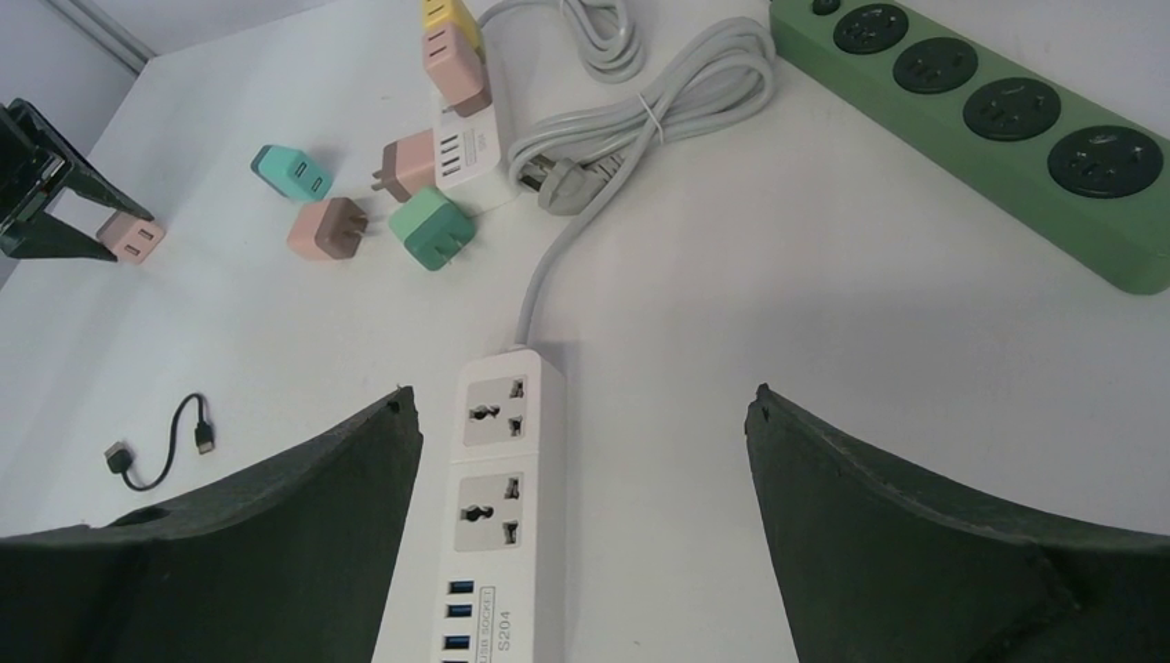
**What is the 3D position of the white power strip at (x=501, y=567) relative to the camera, given as x, y, z in inches with axes x right, y down, z forward?**
(-1.5, 4.0, 10.1)

**What is the camera-relative position of the teal plug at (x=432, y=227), in inches, with the axes x right, y down, z forward?**
(-4.0, -2.6, 15.0)

